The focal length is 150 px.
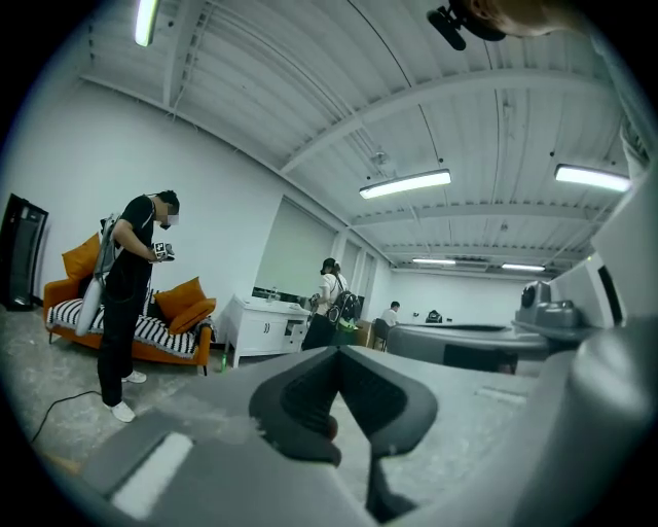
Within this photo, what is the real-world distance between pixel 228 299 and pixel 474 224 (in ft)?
13.902

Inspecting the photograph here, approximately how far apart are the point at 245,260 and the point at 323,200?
5.567ft

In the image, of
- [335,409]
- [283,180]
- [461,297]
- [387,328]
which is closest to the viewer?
[335,409]

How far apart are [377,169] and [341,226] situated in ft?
5.503

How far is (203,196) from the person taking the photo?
4.748ft

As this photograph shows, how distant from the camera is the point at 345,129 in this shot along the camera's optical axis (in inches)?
47.22

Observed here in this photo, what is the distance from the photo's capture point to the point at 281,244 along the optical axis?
2.469 meters

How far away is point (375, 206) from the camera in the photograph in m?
2.751

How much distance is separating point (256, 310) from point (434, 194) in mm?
2888

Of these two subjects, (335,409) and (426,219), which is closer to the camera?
(335,409)

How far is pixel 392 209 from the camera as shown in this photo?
8.909 feet

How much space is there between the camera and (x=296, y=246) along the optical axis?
2.705 metres

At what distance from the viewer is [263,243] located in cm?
212.4

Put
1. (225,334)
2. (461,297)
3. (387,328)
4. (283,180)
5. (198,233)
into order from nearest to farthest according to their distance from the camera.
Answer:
(198,233) < (225,334) < (283,180) < (387,328) < (461,297)

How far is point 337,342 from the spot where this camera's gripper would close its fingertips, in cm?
273.8

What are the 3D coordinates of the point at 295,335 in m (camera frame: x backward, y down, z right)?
(-2.069, 0.929, -0.556)

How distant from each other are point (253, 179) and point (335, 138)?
1300 mm

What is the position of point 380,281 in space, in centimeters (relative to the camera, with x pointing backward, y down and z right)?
(-485.6, 38.8, 147.3)

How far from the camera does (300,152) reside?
165.9 centimetres

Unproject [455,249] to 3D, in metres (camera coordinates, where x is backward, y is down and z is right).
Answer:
(-3.260, -0.491, 2.985)

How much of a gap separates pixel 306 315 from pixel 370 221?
2175 millimetres

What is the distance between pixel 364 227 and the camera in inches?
145.09

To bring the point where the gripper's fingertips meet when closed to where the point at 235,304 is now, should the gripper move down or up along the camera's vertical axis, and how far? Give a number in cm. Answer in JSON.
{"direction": "down", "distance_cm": 38.2}

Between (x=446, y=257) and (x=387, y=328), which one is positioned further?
(x=446, y=257)

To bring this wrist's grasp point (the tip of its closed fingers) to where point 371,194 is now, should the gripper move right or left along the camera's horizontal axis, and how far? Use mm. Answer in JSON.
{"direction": "right", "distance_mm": 483}

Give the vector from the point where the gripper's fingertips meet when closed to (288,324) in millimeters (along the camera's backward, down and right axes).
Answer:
(-1864, 689, -631)

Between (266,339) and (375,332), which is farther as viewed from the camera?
(375,332)
